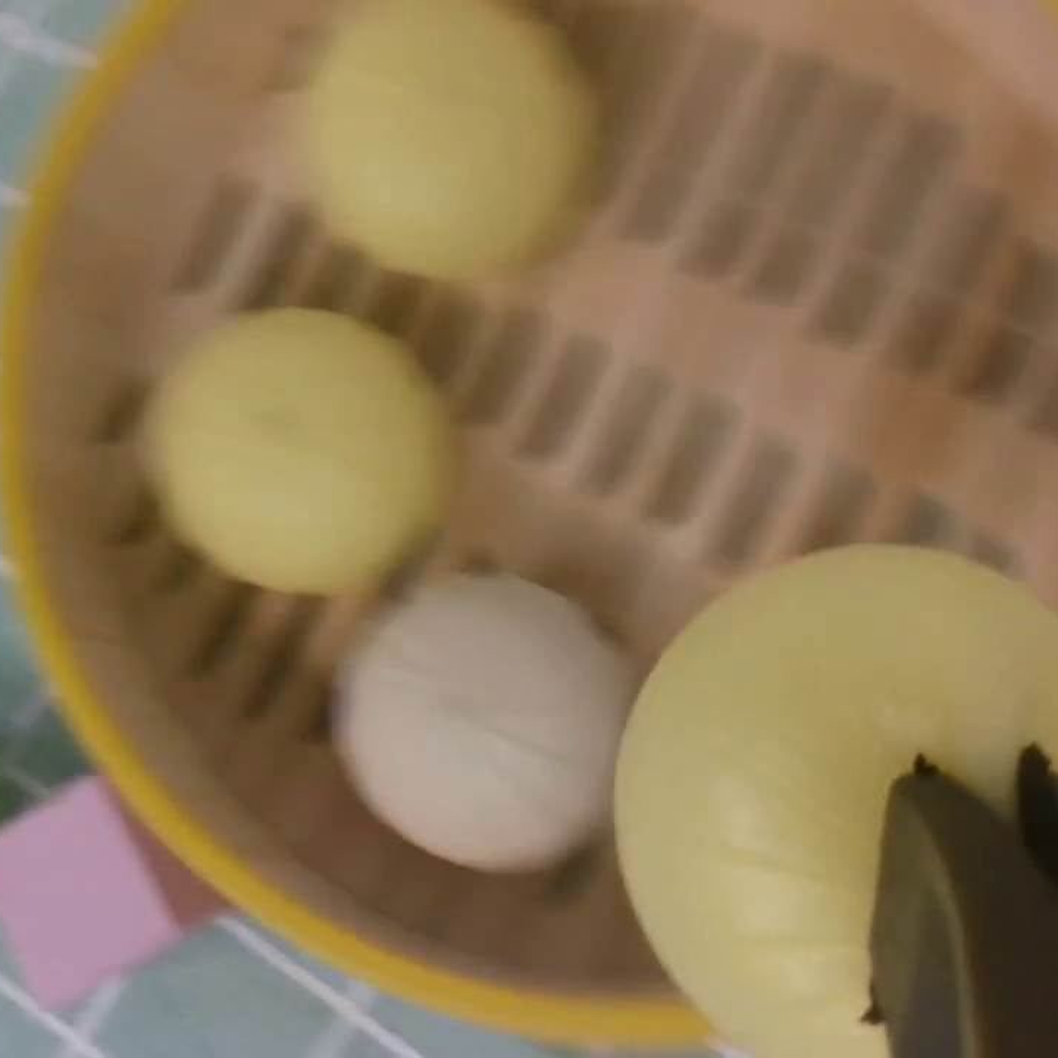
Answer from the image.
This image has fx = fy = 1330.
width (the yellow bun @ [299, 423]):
54 millimetres
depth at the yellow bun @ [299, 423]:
239 millimetres
